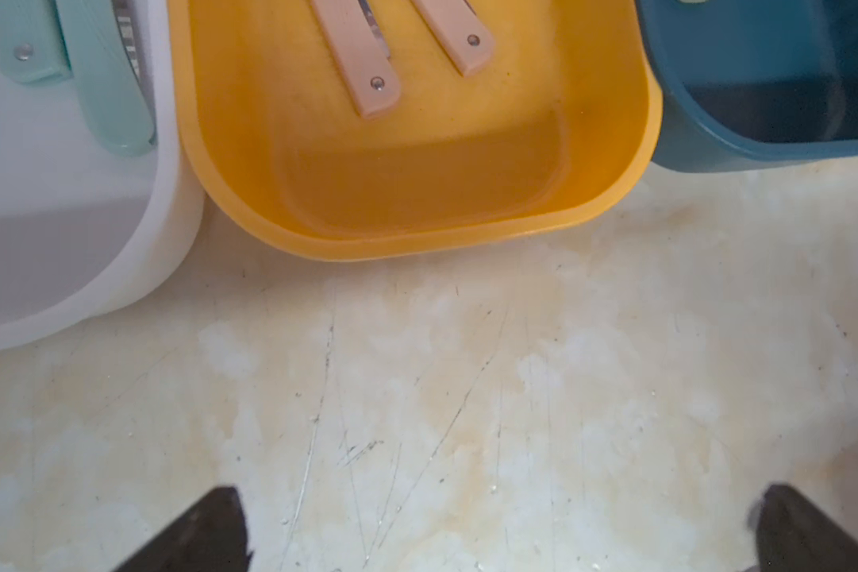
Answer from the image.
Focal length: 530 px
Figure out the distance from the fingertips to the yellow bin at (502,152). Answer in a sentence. The yellow bin lies roughly 17cm from the fingertips.
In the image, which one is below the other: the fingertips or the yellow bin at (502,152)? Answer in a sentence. In the image, the fingertips are below the yellow bin at (502,152).
